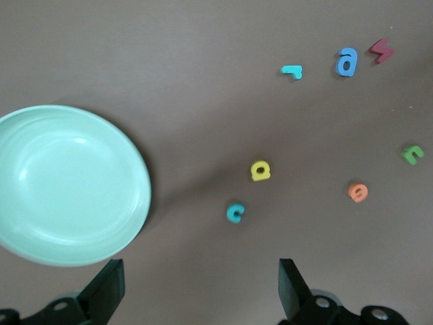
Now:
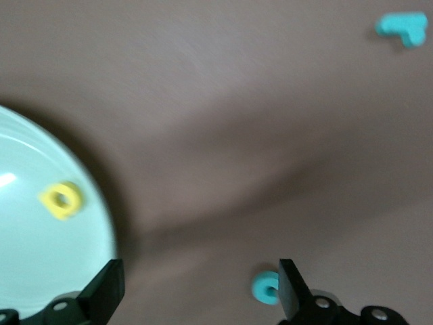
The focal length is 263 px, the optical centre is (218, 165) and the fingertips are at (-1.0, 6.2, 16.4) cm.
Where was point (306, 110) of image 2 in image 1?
[250, 111]
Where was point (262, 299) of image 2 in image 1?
[232, 220]
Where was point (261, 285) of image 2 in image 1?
[231, 211]
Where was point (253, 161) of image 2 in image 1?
[225, 142]
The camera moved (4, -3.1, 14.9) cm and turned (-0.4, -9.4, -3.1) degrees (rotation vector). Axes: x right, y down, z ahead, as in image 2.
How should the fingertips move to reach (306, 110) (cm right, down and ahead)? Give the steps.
Same point in image 1: (250, 111)
Lens distortion: small
With the camera's turn undone = (250, 111) rotated by (0.4, 9.4, 3.1) degrees = (298, 110)
Disparity in x = 298 - 306 = -8 px, too small to triangulate
Depth ~ 17.3 cm
Right of the camera = (x - centre x) * depth / focal length = (306 - 218) * 17.3 / 263 = 5.8 cm
Down from the camera = (y - centre y) * depth / focal length = (110 - 165) * 17.3 / 263 = -3.6 cm
From the fingertips = (right, down, depth) - fingertips = (5.8, -3.6, 17.3) - (-1.0, 6.2, 16.4) = (6.8, -9.8, 0.9) cm
Would the fingertips close on that exact spot? no
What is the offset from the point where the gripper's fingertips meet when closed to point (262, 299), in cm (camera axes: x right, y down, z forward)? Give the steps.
Same point in image 1: (232, 220)
Lens distortion: small
With the camera's turn undone = (232, 220) rotated by (0.4, 9.4, 3.1) degrees = (273, 221)
Disparity in y = 221 - 299 = -78 px
Pixels from centre = 221 - 165 = 56 px
Depth = (focal length * move down - pixels from centre * move ahead) / disparity = (263 * (-3.1) - 56 * 14.9) / (-78) = (-815.3 - 834.4) / (-78) = -1649.7 / (-78) = 21.2 cm
Right of the camera = (x - centre x) * depth / focal length = (262 - 218) * 21.2 / 263 = 3.5 cm
Down from the camera = (y - centre y) * depth / focal length = (299 - 165) * 21.2 / 263 = 10.8 cm
From the fingertips = (right, down, depth) - fingertips = (3.5, 10.8, 21.2) - (-1.0, 6.2, 16.4) = (4.5, 4.6, 4.8) cm
Would the fingertips close on that exact spot? no
